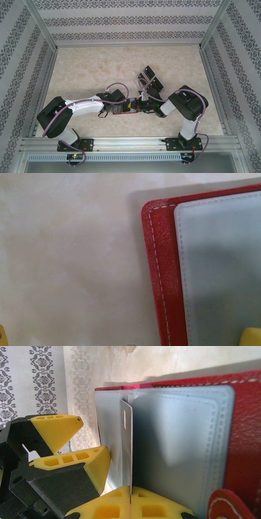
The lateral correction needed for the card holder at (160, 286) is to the right.
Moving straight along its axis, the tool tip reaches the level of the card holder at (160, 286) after 14 millimeters.
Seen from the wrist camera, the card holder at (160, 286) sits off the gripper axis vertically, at 15 millimeters up.
